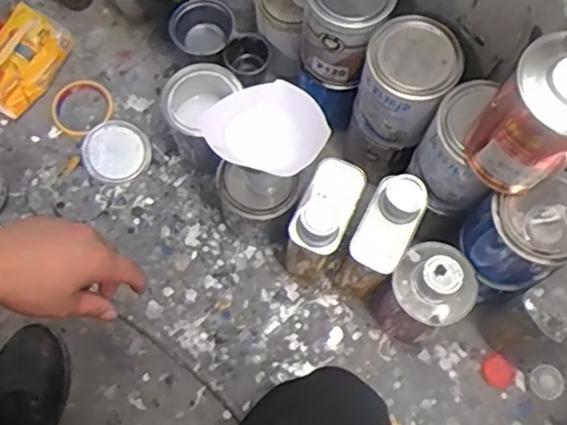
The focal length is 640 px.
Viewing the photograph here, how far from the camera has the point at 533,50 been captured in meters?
0.554

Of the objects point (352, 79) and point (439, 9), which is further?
point (352, 79)

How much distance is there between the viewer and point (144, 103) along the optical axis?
1.004m

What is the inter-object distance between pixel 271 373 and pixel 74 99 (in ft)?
1.732

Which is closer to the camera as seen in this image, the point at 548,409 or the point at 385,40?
the point at 385,40

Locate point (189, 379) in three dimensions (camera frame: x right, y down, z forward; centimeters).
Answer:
(-12.7, 22.7, 86.9)

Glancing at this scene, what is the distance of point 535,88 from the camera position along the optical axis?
556 millimetres

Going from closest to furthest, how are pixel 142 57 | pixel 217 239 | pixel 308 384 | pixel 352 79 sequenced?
1. pixel 308 384
2. pixel 352 79
3. pixel 217 239
4. pixel 142 57

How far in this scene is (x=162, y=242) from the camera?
36.78 inches

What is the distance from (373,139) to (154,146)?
347mm

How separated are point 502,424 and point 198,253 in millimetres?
475

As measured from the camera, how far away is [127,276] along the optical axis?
0.548 metres

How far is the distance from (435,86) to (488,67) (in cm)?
7.2

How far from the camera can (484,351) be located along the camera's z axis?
886 mm

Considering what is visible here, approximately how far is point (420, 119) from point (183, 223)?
15.14 inches

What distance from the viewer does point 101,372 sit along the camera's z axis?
0.875 metres

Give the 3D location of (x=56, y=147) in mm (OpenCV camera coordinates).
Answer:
(-350, -100, 979)

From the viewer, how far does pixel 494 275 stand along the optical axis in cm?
78.1

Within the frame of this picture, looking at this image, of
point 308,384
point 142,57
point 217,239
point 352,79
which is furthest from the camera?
point 142,57

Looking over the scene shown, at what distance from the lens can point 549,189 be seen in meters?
0.679

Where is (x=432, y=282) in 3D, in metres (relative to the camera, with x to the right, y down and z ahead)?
(0.170, 0.080, 0.732)

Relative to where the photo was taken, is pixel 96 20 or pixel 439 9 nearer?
pixel 439 9

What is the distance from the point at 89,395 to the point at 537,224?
2.008 ft
